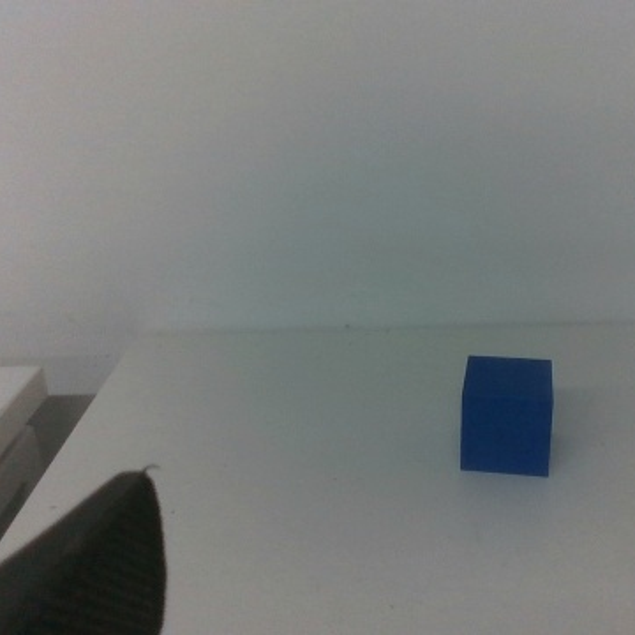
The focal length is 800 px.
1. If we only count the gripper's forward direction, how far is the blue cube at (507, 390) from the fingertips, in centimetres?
30.3cm
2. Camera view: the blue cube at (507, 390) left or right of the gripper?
right
